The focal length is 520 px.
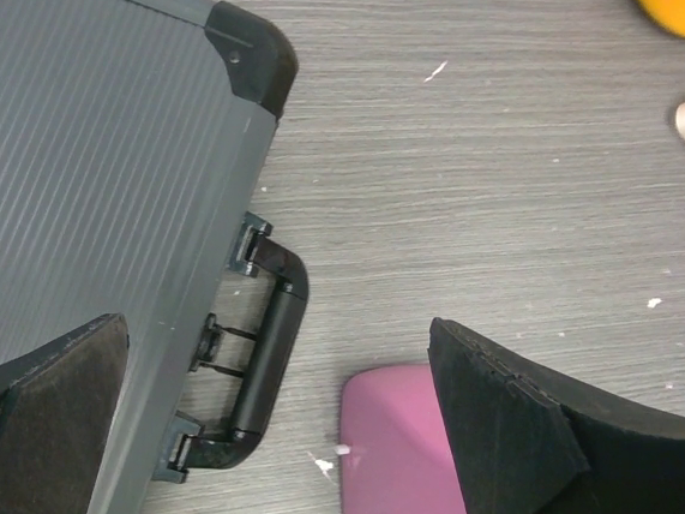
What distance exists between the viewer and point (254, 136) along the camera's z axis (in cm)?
25.1

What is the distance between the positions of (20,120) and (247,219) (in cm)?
12.6

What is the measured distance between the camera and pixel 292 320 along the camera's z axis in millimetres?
329

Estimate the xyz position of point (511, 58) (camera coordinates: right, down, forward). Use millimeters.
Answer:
(129, -154, 417)

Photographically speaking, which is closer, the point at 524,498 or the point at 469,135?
the point at 524,498

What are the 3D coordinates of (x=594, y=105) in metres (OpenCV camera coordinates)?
(0.196, -0.120, 0.430)

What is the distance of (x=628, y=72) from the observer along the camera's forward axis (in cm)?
44.2

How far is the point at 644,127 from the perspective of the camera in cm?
44.0

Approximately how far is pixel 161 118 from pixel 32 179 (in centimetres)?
6.5

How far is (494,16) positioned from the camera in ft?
1.370

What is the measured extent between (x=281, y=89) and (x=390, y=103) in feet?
0.471

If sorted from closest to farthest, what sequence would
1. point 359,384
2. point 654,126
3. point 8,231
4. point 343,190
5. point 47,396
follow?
point 47,396 < point 8,231 < point 359,384 < point 343,190 < point 654,126

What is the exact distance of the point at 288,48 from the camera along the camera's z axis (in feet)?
0.869

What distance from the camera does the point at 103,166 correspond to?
0.231 meters

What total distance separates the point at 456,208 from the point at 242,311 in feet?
0.565

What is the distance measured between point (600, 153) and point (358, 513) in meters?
0.323

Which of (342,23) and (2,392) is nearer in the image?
(2,392)

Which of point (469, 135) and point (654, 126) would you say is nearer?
point (469, 135)

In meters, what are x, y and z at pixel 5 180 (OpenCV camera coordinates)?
(-0.154, -0.035, 0.220)

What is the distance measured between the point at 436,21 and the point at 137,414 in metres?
0.349

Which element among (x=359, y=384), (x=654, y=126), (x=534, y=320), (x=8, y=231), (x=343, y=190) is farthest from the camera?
(x=654, y=126)

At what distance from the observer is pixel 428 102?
1.292 feet

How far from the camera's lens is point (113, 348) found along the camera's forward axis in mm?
130
